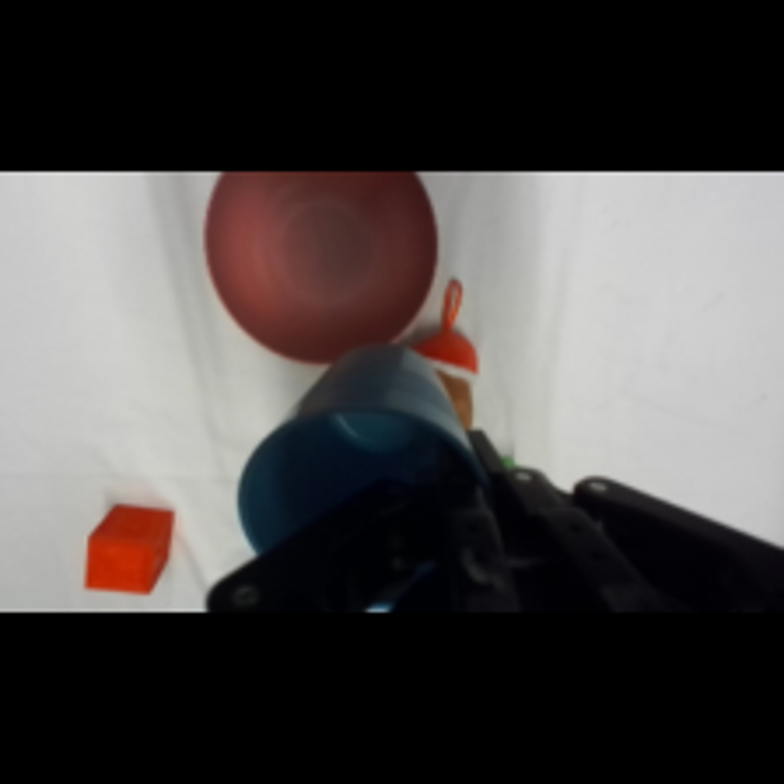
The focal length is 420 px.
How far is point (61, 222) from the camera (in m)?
0.345
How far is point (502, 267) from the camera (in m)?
0.405
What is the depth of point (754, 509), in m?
0.535
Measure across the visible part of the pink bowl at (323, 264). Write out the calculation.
Actual span ≈ 17.7 cm
Opposite edges: (208, 267), (432, 267)
Span in the image = 432 − 208 = 224 px
